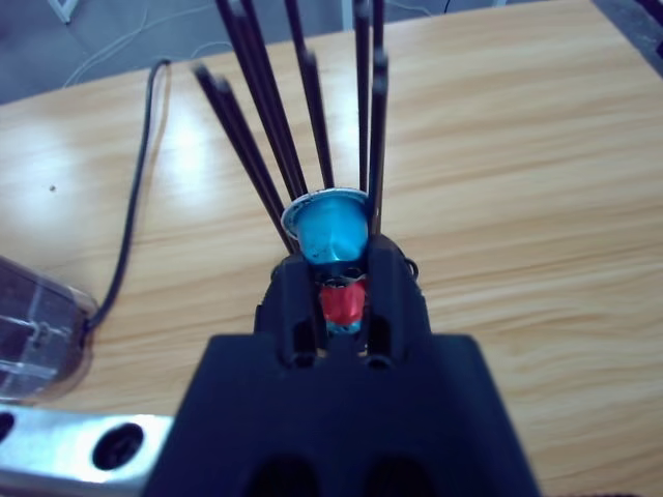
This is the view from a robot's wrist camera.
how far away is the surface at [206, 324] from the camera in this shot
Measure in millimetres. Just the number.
259
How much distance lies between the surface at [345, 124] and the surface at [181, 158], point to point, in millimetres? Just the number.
184
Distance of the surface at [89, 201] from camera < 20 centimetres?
No.
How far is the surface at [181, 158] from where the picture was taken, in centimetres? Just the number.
33.9
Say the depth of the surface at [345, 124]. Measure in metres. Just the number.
0.339
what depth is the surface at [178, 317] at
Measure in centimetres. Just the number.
26.4
